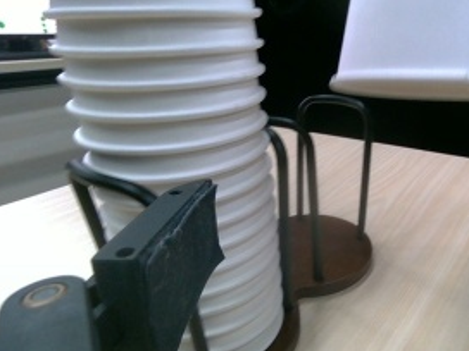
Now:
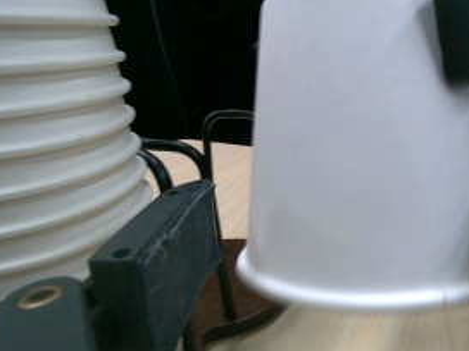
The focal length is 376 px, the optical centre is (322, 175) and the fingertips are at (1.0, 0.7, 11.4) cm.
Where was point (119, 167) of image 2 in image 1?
[255, 134]
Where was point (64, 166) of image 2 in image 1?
[223, 128]
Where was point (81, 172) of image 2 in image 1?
[233, 136]
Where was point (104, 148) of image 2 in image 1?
[247, 117]
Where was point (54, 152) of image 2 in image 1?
[218, 117]
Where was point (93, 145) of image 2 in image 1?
[242, 114]
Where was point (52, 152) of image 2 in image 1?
[217, 117]
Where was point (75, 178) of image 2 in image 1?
[229, 139]
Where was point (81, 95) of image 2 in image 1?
[238, 73]
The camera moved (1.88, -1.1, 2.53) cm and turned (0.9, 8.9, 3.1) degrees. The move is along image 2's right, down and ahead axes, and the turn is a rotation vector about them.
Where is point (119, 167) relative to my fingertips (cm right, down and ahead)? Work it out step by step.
Match in image 1: (255, 134)
Lens distortion: small
Corrected for the turn = (255, 134) rotated by (-0.9, -8.9, -3.1) degrees = (191, 144)
Parallax in x = 191 − 119 = 72 px
Pixels from centre = 191 − 322 = -131 px
Depth = (focal length × move right − pixels from centre × move ahead) / parallax = (376 × 1.88 − (-131) × 2.53) / 72 = (706.88 − (-331.43)) / 72 = 1038.31 / 72 = 14.4 cm
Right of the camera = (x − centre x) × depth / focal length = (119 − 322) × 14.4 / 376 = -7.8 cm
Down from the camera = (y − centre y) × depth / focal length = (167 − 175) × 14.4 / 376 = -0.3 cm
From the fingertips = (right, down, depth) − fingertips = (-7.8, -0.3, 14.4) − (1.0, 0.7, 11.4) = (-8.8, -1.0, 3.0) cm
If I closed now, would that point be between the fingertips? no
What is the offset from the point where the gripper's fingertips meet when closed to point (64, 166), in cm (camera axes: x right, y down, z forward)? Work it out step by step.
Match in image 1: (223, 128)
Lens distortion: small
Corrected for the turn = (223, 128) rotated by (-0.9, -8.9, -3.1) degrees = (155, 139)
Parallax in x = 155 − 64 = 91 px
Pixels from centre = 155 − 322 = -167 px
Depth = (focal length × move right − pixels from centre × move ahead) / parallax = (376 × 1.88 − (-167) × 2.53) / 91 = (706.88 − (-422.51)) / 91 = 1129.39 / 91 = 12.4 cm
Right of the camera = (x − centre x) × depth / focal length = (64 − 322) × 12.4 / 376 = -8.5 cm
Down from the camera = (y − centre y) × depth / focal length = (166 − 175) × 12.4 / 376 = -0.3 cm
From the fingertips = (right, down, depth) − fingertips = (-8.5, -0.3, 12.4) − (1.0, 0.7, 11.4) = (-9.5, -1.0, 1.0) cm
If I closed now, would that point be between the fingertips? no
